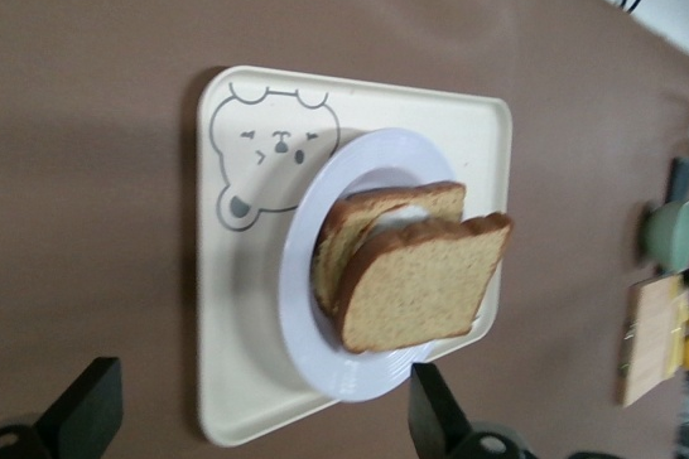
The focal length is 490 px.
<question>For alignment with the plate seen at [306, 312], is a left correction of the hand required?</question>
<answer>No.</answer>
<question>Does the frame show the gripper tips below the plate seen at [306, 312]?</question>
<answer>Yes.</answer>
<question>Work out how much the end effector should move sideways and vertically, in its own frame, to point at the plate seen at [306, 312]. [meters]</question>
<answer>0.016 m to the right and 0.033 m down.</answer>
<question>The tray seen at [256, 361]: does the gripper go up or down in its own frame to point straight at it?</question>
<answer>Down.</answer>
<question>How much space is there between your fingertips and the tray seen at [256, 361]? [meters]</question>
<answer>0.213 m.</answer>
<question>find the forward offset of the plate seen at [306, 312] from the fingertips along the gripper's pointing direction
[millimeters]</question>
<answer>190 mm.</answer>
